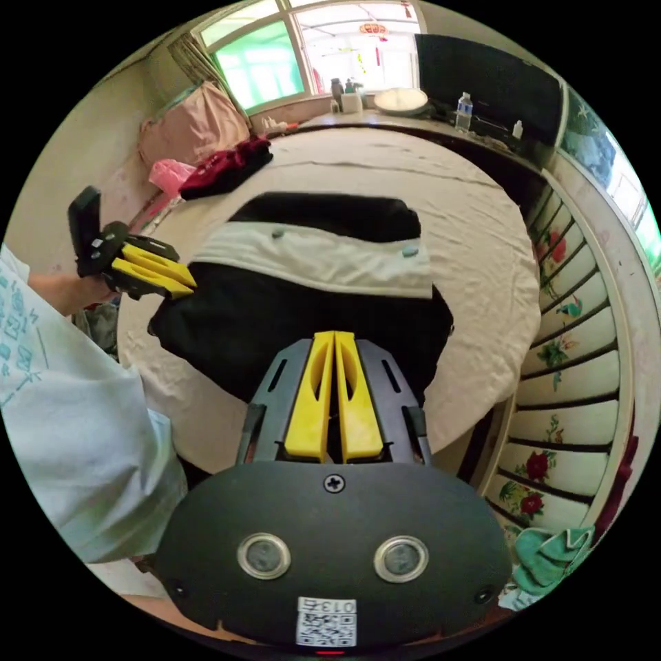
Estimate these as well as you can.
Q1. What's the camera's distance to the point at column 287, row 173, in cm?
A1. 43.4cm

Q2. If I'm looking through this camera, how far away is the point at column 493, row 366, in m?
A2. 0.198m

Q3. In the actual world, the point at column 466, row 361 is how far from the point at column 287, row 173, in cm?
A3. 62.7cm

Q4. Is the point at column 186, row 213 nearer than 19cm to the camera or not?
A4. nope

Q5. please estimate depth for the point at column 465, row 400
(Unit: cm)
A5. 19.3cm

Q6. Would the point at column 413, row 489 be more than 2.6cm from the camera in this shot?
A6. yep

